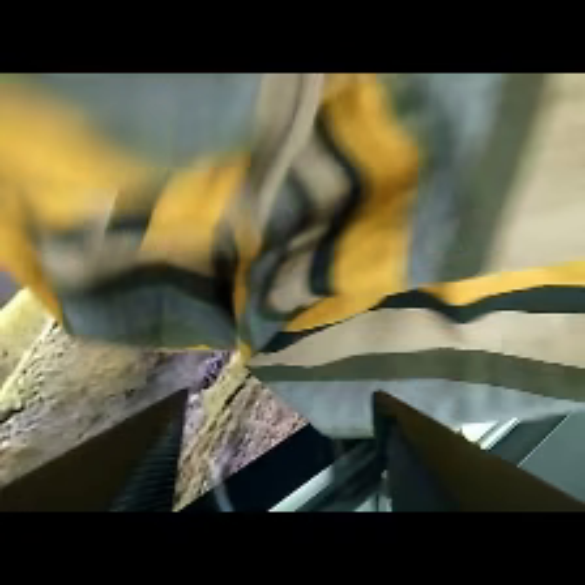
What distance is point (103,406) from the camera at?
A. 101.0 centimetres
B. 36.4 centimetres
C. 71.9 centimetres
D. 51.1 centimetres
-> B
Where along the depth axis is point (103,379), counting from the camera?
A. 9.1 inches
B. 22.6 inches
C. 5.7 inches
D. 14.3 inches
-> D
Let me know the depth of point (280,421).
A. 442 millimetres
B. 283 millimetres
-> A
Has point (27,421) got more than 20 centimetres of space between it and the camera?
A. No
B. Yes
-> B
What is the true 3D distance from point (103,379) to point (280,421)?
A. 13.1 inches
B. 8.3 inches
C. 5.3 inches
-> C
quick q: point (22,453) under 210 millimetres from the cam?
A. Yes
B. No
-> B
